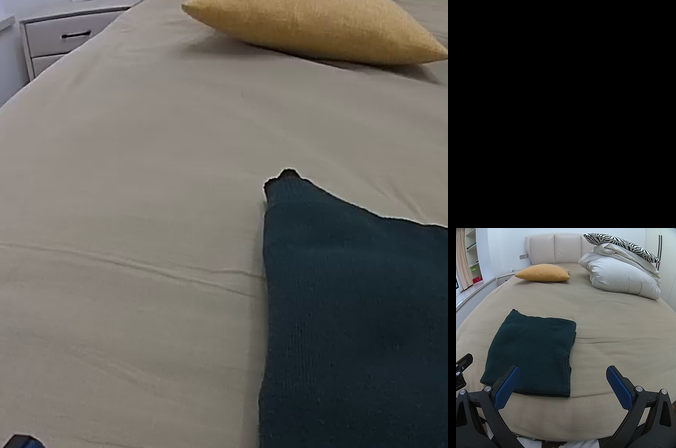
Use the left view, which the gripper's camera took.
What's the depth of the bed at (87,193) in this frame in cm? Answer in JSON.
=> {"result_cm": 43.8}
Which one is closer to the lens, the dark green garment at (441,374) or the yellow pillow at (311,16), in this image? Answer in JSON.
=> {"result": "dark green garment"}
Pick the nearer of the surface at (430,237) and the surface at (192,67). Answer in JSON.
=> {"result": "surface at (430,237)"}
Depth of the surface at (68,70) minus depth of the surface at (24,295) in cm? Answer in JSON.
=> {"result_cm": 44.3}
